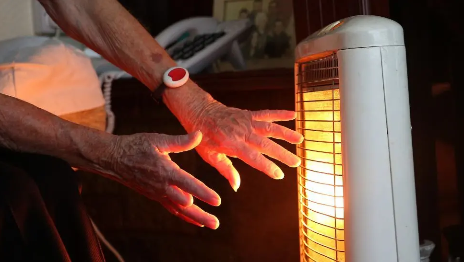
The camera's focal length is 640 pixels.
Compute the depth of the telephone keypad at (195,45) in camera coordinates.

Around 1.21 m.

